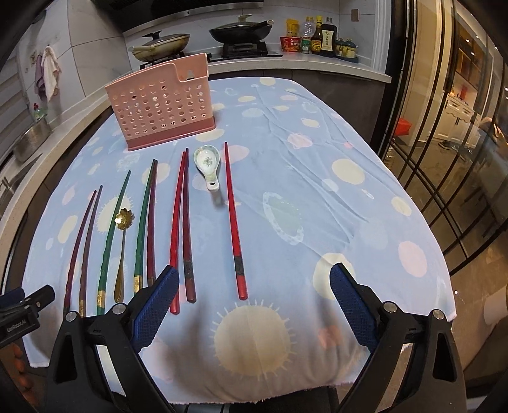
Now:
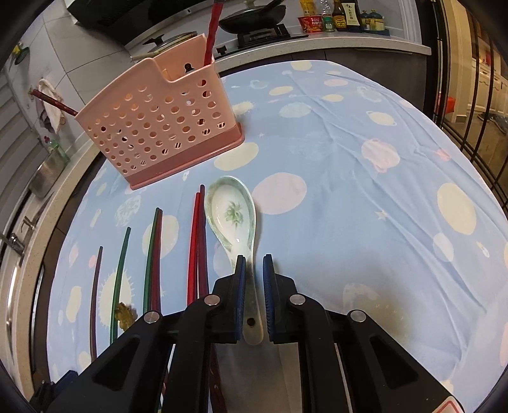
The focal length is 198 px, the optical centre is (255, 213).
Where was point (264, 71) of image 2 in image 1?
[238, 82]
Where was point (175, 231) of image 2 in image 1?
[167, 170]
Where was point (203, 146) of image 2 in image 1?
[188, 126]
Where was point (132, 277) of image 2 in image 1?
[132, 196]
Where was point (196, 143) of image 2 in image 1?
[185, 123]
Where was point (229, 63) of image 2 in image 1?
[211, 69]
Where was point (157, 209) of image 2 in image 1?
[154, 160]
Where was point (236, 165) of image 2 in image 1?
[209, 139]
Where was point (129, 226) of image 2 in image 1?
[129, 170]
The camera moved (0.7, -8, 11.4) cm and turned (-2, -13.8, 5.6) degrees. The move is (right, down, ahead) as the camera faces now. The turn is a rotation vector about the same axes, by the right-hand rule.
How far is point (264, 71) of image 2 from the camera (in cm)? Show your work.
In image 1: (238, 82)
Lens distortion: too large to triangulate
Depth: about 39.2 cm
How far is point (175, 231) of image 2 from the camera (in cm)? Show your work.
In image 1: (167, 170)
Lens distortion: too large to triangulate
Depth: about 17.4 cm
